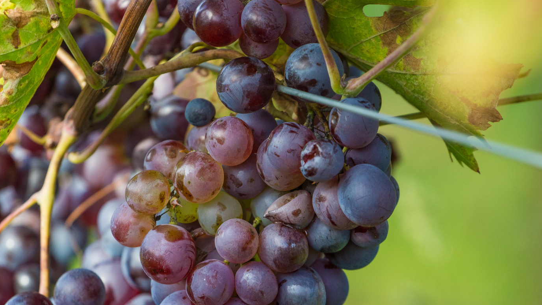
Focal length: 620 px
Prompt: The pink grape @ (x=198, y=177): more than 12 inches from the lens or not?
Response: no

Prompt: how far away is the purple grape @ (x=366, y=196) from the camera in this shot
Answer in inches. A rough figure will do. Tell me briefly.
Response: The camera is separated from the purple grape @ (x=366, y=196) by 6 inches.

Prompt: The yellow-green grape @ (x=148, y=192) to the purple grape @ (x=366, y=196), how far? Answer in inches. A rough figure will do. Tell me briefly.
Response: Straight-line distance, the yellow-green grape @ (x=148, y=192) to the purple grape @ (x=366, y=196): 2 inches.

Prompt: In this photo, does the green grape @ (x=218, y=212) lie less than 4.1 inches from the point the shot was taken from?
Response: no

Prompt: How far is it from pixel (x=13, y=267) over to the green grape @ (x=218, y=212)? Answer in inches. A rough figure will do. Tell me briefly.
Response: The distance of pixel (x=13, y=267) from the green grape @ (x=218, y=212) is about 4 inches.

Prompt: In this picture, how far from the camera is the yellow-green grape @ (x=148, y=192)? Answer in inches. A rough figure will do. Tell me briefly.
Response: The yellow-green grape @ (x=148, y=192) appears at a camera distance of 6 inches.

